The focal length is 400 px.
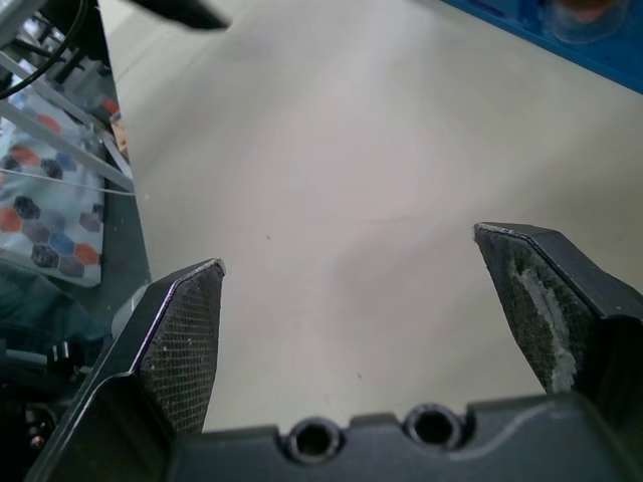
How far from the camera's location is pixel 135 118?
344mm

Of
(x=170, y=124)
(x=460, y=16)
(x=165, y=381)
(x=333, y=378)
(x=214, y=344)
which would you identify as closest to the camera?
(x=165, y=381)

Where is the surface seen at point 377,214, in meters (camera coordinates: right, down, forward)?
(0.030, -0.013, 0.192)

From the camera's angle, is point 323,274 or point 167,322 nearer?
point 167,322

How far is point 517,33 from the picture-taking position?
0.668 feet

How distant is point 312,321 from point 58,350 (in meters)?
0.47

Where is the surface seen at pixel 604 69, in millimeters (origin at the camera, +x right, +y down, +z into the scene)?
(127, -75, 170)

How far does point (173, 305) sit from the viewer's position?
7.3 cm

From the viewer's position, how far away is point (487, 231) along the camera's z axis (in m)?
0.10

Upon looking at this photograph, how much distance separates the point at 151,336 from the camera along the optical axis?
64 millimetres

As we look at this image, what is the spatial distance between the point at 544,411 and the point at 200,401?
0.06 metres

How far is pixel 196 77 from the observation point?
0.33 m

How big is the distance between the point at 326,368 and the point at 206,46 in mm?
316

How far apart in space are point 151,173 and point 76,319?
32.74 inches

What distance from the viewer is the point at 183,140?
11.58 inches

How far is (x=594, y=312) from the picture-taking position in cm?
5.9

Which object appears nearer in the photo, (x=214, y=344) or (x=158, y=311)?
(x=158, y=311)

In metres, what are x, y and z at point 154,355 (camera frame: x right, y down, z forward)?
(-0.026, 0.019, 0.064)

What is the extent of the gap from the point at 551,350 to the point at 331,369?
0.10m

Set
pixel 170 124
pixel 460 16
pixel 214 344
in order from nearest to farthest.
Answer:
1. pixel 214 344
2. pixel 460 16
3. pixel 170 124

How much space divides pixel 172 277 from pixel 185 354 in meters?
0.02

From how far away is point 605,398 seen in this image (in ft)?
0.20

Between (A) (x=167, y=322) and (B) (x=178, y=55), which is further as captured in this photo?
(B) (x=178, y=55)
